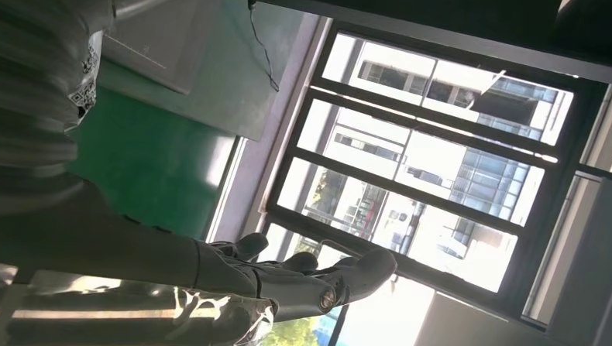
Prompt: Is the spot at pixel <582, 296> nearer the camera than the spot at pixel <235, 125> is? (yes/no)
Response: no

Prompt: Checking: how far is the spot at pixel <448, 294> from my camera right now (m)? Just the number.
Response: 2.08

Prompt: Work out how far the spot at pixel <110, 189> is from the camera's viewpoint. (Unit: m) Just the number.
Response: 0.46

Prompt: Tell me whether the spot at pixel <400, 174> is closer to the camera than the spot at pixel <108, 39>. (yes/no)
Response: no

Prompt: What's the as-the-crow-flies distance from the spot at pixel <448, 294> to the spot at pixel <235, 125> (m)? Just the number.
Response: 1.96

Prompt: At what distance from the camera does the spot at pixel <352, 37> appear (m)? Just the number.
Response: 2.62

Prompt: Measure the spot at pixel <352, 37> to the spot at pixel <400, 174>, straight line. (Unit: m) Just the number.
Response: 1.15

